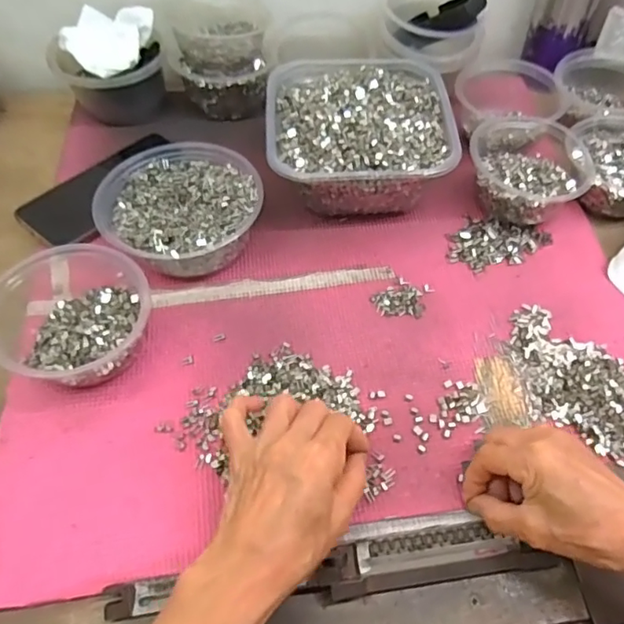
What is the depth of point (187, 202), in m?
0.462
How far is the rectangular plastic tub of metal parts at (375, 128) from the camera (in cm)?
53.8
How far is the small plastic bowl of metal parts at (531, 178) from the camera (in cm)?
54.1
